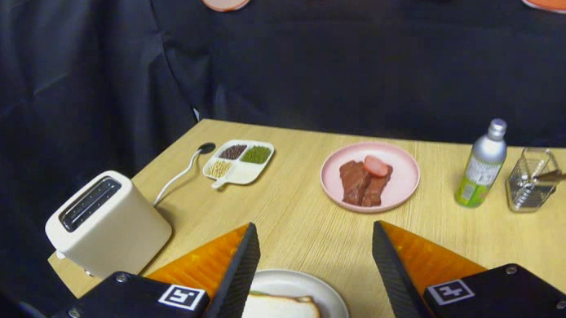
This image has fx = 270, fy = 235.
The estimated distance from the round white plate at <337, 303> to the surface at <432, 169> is three hundred thirty-nine millimetres.
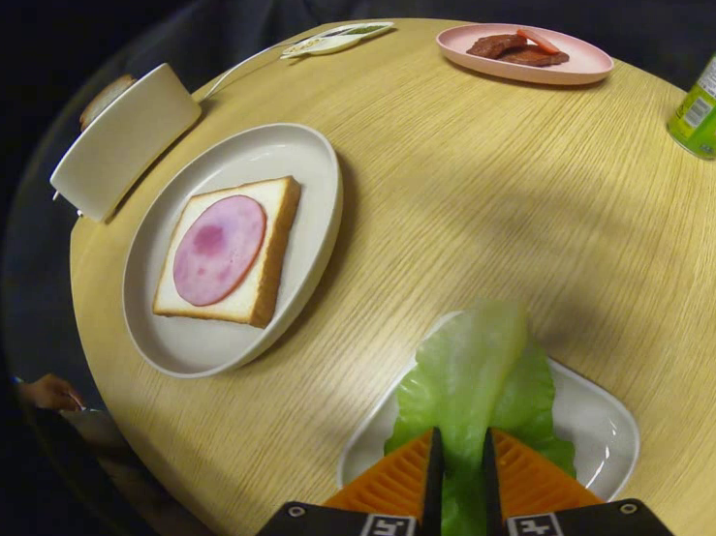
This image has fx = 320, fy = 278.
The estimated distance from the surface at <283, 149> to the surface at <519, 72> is two hundred seven millimetres.
